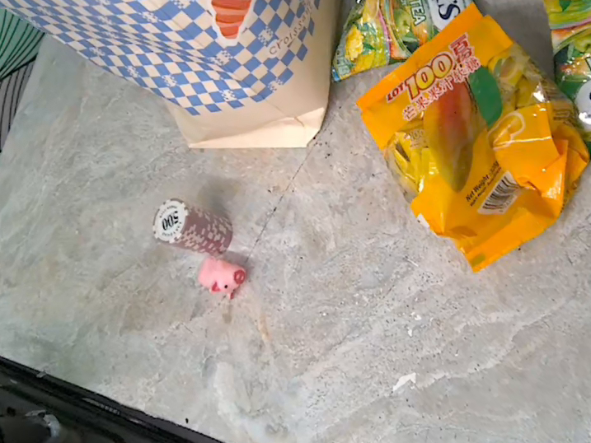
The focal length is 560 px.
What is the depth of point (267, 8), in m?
0.425
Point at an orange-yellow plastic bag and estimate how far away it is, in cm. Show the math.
Pixel: (471, 121)
Endpoints: (408, 60), (550, 224)
Size in the image = sqrt((550 - 408)**2 + (224 - 60)**2) = 217 px
Actual size ~ 16.5 cm
Depth = focal length * actual size / size in the image = 560 * 16.5 / 217 = 42.6 cm
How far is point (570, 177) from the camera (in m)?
0.423
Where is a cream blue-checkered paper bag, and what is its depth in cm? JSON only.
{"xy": [201, 11], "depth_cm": 38.6}
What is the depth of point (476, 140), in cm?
41.6
